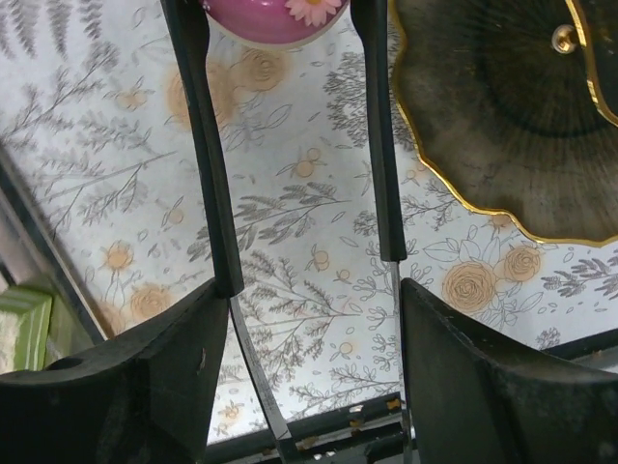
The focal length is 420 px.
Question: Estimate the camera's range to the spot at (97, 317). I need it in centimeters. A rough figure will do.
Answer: 28 cm

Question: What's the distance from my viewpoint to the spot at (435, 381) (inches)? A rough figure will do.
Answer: 4 in

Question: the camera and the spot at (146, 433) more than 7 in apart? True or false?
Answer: false

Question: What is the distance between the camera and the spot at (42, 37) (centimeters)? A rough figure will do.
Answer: 25 cm

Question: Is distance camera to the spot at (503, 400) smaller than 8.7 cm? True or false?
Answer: true

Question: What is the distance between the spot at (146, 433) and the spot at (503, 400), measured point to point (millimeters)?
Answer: 64 mm

